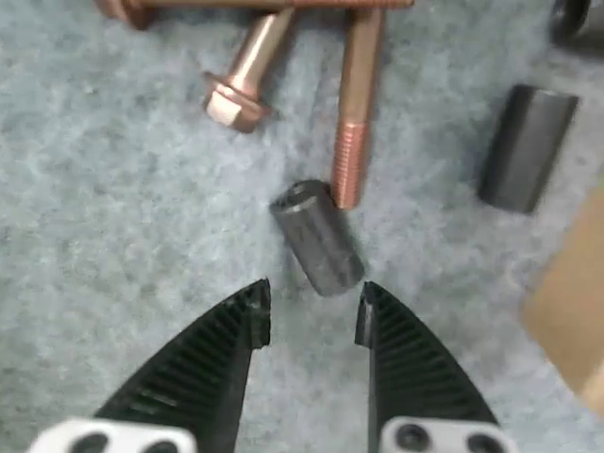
longest dimension the sleeve at (316, 237)
Tell me briefly.
The overall length of the sleeve at (316, 237) works out to 4.0 centimeters.
the depth at the sleeve at (316, 237)? Tell me briefly.
Relative to the camera, the sleeve at (316, 237) sits at a depth of 13.2 centimeters.
Could you tell me whether the sleeve at (316, 237) would fit into a gap 4 centimeters wide?
yes
